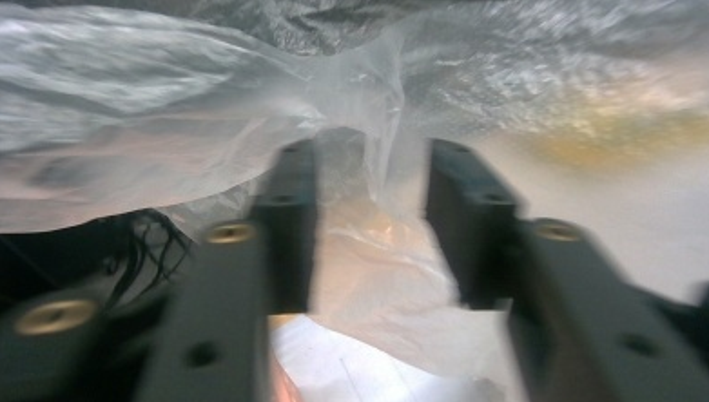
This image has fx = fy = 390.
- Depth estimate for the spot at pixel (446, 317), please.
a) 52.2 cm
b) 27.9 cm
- b
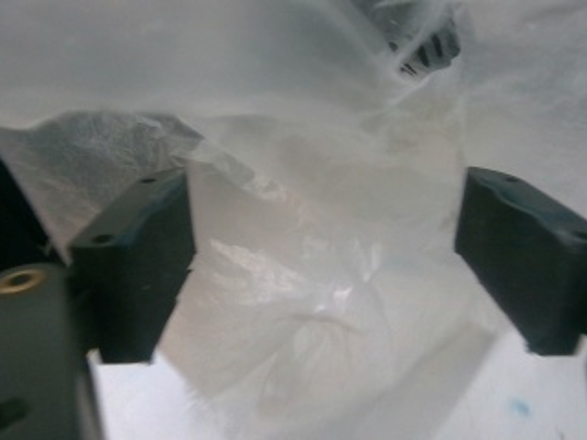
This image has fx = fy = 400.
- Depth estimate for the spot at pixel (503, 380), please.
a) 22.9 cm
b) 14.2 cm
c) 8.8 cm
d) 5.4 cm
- a
